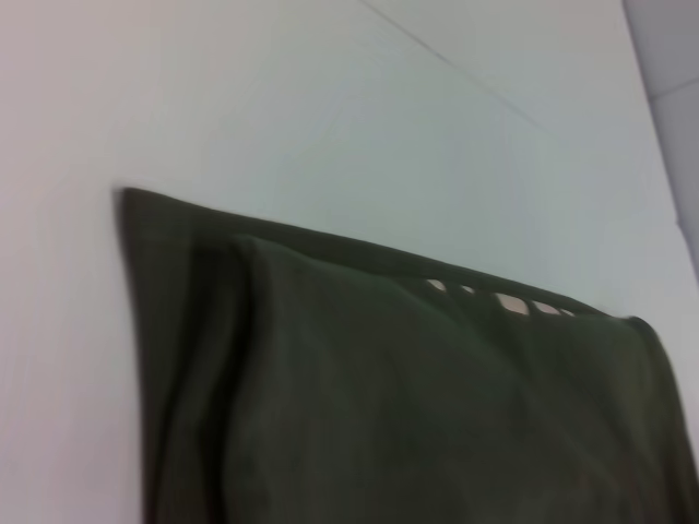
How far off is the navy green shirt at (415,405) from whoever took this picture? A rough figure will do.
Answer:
0.34 m
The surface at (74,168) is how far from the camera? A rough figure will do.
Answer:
0.24 m
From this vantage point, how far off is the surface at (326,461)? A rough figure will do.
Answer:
0.28 m
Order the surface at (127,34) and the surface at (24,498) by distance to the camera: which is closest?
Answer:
the surface at (24,498)
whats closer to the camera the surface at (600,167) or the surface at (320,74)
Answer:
the surface at (320,74)
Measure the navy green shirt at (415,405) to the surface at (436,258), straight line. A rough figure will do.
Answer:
0.10 m
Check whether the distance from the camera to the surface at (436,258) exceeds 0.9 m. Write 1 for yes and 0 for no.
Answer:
0
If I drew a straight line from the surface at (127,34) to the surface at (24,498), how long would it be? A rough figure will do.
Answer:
0.18 m
